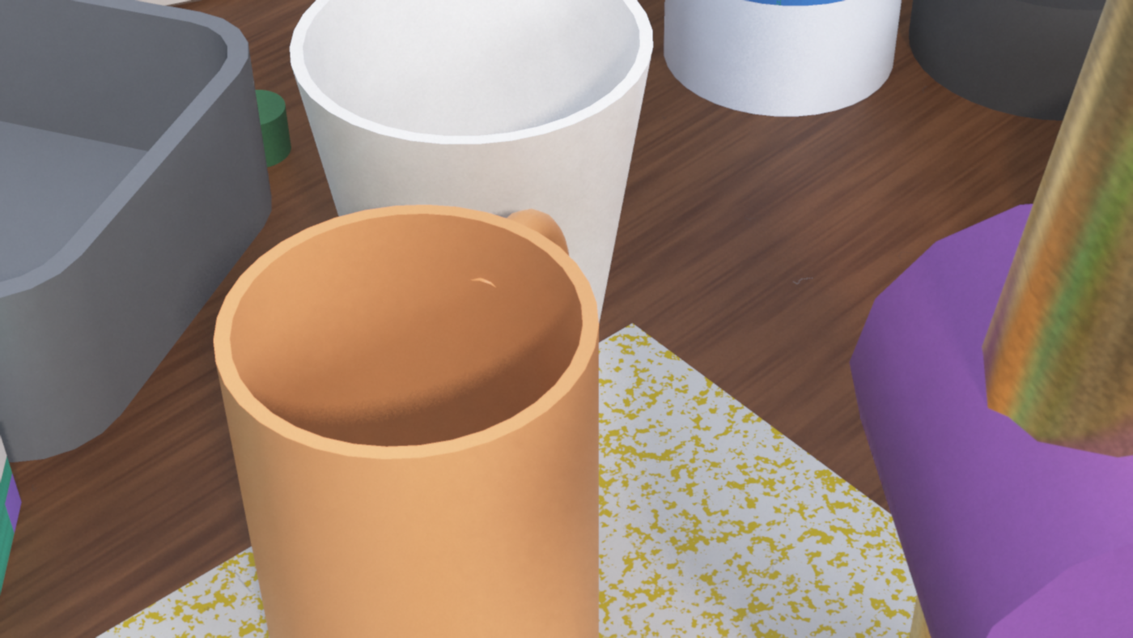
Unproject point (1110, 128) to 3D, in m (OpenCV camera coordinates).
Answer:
(0.066, -0.023, 0.214)

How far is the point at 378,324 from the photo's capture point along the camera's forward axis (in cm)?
37.3

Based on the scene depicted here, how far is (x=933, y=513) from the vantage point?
251mm

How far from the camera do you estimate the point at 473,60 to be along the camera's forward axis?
46.9 centimetres

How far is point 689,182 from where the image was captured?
53.0 cm

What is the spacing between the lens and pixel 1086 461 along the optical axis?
9.16 inches

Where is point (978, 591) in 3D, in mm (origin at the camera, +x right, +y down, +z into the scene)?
(55, 36, 234)

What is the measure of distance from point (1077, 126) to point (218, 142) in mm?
301

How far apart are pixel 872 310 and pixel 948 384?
0.03 meters

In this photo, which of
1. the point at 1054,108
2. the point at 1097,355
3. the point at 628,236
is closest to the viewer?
the point at 1097,355

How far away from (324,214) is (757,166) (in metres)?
0.13

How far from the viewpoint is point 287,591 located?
0.34 metres

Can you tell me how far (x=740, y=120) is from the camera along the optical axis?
554 millimetres

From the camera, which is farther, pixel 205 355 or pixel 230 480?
pixel 205 355

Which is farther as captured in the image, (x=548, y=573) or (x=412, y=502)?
(x=548, y=573)

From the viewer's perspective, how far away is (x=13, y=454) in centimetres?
44.3

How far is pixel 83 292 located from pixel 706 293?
169mm
